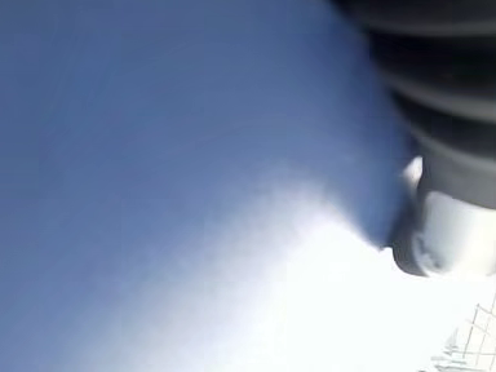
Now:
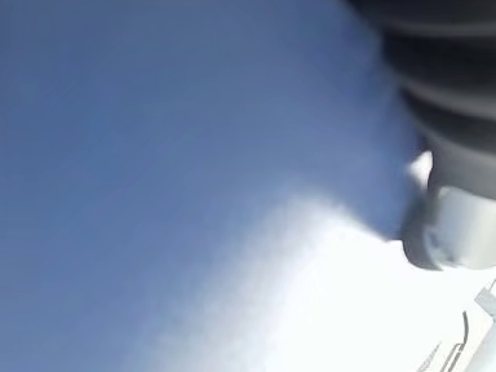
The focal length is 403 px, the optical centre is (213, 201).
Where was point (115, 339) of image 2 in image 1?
out of view
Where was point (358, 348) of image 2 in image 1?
out of view
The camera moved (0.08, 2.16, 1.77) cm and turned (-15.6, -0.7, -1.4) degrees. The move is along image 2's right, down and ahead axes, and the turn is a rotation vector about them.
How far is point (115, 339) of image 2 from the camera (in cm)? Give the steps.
Match in image 1: out of view, so can't triangulate
Estimated depth: about 7.8 cm
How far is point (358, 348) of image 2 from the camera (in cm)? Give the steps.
Match in image 1: out of view, so can't triangulate
Estimated depth: about 11.8 cm
